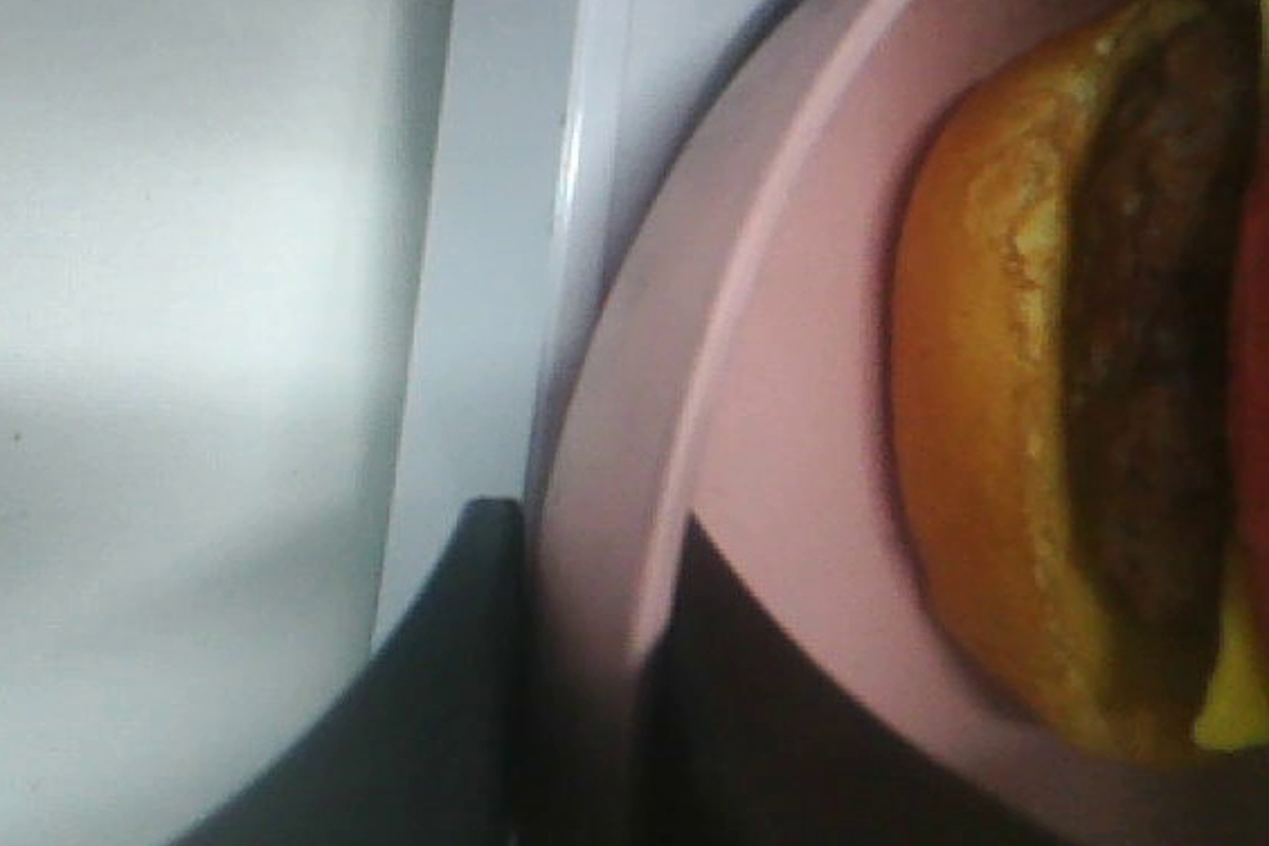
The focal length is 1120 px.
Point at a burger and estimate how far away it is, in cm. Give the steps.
Position in the image: (1090, 464)
Edge pixels: (1077, 30), (1077, 743)
Size in the image = 743 - 30 = 713 px
Physical size: about 9.0 cm
Distance from the camera = focal length * physical size / size in the image = 1120 * 9.0 / 713 = 14.1 cm
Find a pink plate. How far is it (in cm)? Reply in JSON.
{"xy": [797, 352], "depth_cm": 14.4}
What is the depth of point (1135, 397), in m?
0.133
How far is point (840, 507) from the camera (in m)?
0.150
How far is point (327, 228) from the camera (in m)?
0.158
